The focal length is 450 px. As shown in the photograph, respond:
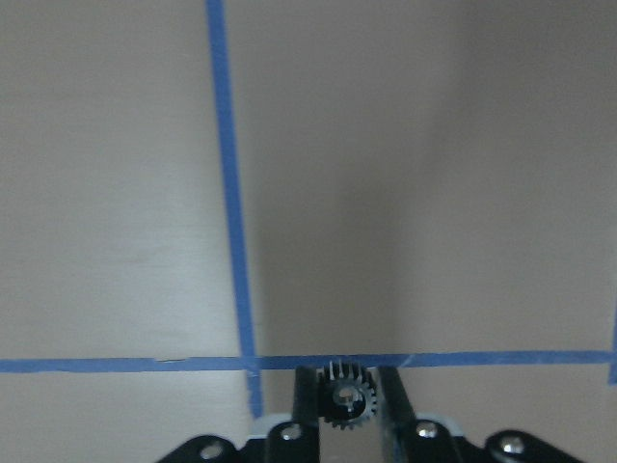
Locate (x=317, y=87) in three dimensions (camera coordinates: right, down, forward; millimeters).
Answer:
(4, -84, 258)

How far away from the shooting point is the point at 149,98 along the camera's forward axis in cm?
26.0

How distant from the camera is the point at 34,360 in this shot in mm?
297

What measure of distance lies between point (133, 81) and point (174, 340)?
163mm

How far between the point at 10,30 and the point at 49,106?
4.6cm

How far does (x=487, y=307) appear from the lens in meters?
0.29

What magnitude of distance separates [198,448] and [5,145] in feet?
0.81

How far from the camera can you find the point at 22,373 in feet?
0.98

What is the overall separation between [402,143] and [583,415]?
0.22 m

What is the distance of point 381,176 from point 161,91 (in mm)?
138

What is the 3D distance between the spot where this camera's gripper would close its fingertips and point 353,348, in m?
0.14

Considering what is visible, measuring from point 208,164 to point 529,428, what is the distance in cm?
27.7

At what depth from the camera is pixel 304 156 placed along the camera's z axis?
26.7 cm

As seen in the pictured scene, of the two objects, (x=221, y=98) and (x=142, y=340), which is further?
(x=142, y=340)

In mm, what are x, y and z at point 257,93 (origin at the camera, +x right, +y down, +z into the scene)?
(-31, -81, 259)

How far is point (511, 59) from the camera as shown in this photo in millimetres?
253

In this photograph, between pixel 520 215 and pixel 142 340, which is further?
pixel 142 340

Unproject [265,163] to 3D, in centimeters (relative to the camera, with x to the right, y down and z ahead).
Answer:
(-2.7, -4.2, 26.8)

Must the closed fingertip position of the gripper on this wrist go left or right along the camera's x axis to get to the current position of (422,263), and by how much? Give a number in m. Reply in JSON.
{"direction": "right", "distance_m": 0.058}

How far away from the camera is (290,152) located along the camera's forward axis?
0.873 ft

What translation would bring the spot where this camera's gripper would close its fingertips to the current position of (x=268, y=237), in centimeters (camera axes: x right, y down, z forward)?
(-3.9, -5.5, 11.7)

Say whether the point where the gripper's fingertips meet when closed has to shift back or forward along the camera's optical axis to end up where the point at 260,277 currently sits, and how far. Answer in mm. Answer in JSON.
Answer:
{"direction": "forward", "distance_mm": 123}

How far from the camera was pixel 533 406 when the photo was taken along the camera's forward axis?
0.991ft

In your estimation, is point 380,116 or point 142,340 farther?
point 142,340

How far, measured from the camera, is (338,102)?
26.0 cm
